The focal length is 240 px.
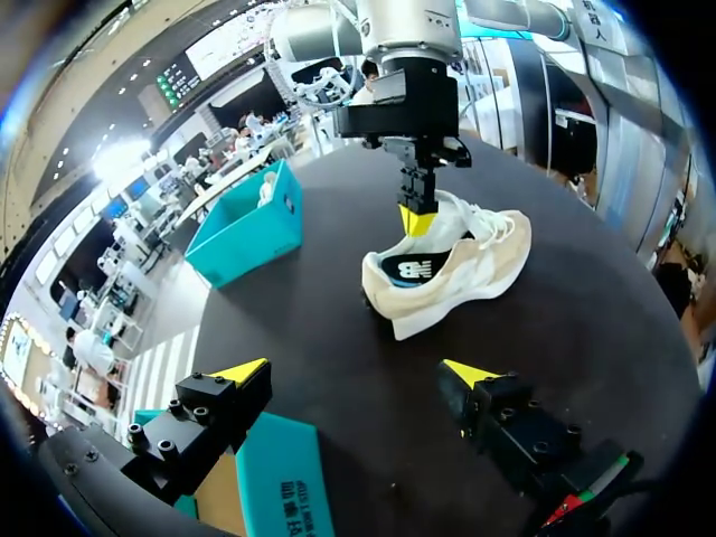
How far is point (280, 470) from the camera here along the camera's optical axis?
16.8 centimetres

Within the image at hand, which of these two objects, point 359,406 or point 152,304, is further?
point 152,304

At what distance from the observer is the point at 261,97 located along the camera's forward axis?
4486 mm

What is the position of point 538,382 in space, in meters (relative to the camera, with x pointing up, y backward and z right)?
(-0.132, -0.201, 0.223)

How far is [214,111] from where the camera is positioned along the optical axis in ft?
14.226

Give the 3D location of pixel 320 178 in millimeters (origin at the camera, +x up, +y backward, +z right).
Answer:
(353, -819, -129)

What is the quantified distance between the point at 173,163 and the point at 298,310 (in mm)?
6803

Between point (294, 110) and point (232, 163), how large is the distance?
8.928 ft

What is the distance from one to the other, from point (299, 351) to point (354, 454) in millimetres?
190

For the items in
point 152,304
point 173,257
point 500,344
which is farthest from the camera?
point 173,257

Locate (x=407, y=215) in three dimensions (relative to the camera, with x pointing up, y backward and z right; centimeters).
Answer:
(6.5, -25.2, 5.8)

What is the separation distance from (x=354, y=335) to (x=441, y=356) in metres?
0.135

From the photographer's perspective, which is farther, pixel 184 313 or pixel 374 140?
pixel 184 313

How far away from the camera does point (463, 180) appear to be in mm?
502

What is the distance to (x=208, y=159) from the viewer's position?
14.724 ft

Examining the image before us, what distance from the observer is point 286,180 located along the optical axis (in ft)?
2.132

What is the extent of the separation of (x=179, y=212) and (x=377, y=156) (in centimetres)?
572.6

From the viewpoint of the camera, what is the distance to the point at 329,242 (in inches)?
20.83

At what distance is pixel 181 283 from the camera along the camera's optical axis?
8.960ft

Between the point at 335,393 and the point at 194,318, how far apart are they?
239.7 cm

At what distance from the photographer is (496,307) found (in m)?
0.291

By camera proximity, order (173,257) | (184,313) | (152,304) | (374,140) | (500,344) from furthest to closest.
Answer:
(173,257), (152,304), (184,313), (500,344), (374,140)

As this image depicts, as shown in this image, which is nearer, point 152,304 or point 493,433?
point 493,433
